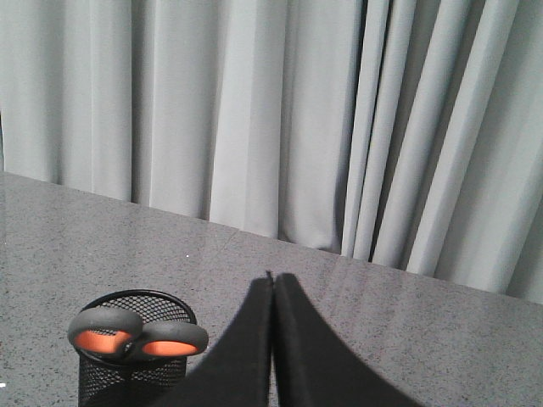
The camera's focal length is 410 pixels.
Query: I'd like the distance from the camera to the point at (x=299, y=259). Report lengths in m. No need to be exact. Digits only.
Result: 0.66
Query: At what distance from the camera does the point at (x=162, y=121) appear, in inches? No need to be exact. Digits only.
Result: 28
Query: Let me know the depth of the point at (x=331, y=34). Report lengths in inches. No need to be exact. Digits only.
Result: 25
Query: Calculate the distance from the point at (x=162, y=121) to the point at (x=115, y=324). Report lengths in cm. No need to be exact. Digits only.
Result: 53
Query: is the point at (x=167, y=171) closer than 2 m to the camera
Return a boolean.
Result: true
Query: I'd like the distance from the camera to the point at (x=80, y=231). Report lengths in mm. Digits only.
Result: 641
